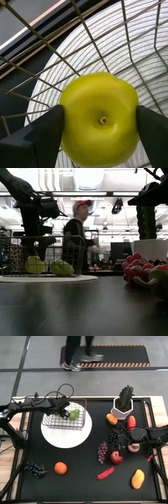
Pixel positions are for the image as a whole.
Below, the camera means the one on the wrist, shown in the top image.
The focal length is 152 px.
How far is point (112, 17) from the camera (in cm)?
18.0
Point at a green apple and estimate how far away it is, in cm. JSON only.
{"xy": [99, 125], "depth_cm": 10.3}
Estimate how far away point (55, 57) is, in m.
0.192
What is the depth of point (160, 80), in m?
0.161
